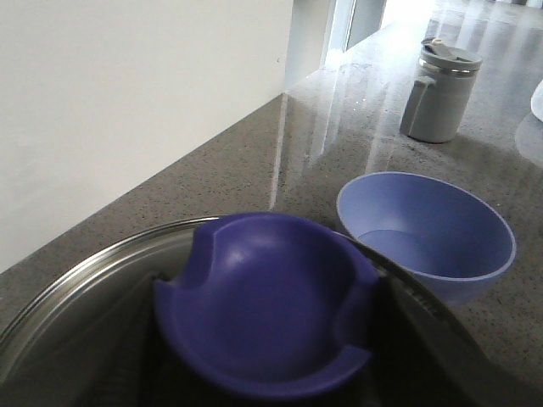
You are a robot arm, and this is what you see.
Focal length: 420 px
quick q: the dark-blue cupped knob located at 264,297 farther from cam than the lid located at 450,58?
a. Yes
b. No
b
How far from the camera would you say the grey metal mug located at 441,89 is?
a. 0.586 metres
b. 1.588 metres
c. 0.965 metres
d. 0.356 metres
a
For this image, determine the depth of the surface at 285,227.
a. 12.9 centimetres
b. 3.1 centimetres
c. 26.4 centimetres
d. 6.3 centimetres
a
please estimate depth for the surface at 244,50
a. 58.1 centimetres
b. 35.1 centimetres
a
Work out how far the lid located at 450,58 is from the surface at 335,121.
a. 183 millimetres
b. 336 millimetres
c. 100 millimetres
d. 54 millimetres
a
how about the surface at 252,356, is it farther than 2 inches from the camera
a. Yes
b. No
a
